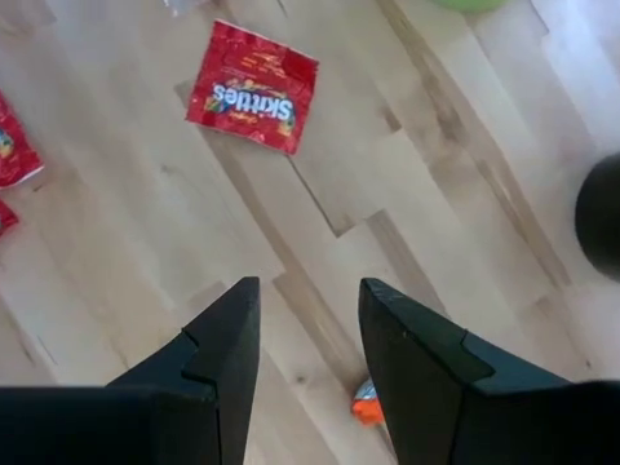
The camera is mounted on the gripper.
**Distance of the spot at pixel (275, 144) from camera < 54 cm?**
yes

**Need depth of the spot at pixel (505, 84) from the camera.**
The spot at pixel (505, 84) has a depth from the camera of 33.7 cm.

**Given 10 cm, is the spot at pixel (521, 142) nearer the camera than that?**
no

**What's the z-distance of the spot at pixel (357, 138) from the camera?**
The image puts the spot at pixel (357, 138) at a depth of 31.7 cm.

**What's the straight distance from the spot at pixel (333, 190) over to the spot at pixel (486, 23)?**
The distance separating the spot at pixel (333, 190) and the spot at pixel (486, 23) is roughly 17.8 cm.

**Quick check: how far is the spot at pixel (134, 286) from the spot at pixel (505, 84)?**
A string stretched from the spot at pixel (134, 286) to the spot at pixel (505, 84) would measure 31.9 cm.

